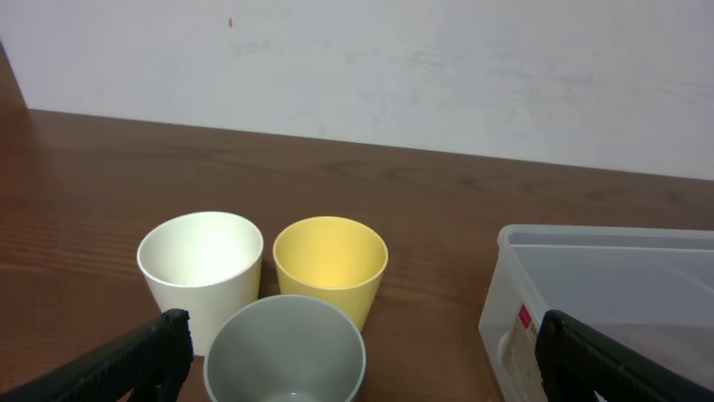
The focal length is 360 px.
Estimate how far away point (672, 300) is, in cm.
31.1
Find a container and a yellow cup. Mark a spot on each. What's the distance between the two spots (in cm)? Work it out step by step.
Container: at (626, 277), depth ≈ 29.3 cm
Yellow cup: at (328, 250), depth ≈ 28.8 cm
Gap in the image plane ≈ 24.4 cm
Depth gap = 29.3 − 28.8 = 0.5 cm
Total distance = √(gap in the image plane² + depth gap²) = √(24.4² + 0.5²) = 24.4 cm
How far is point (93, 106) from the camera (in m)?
0.573
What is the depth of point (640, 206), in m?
0.523
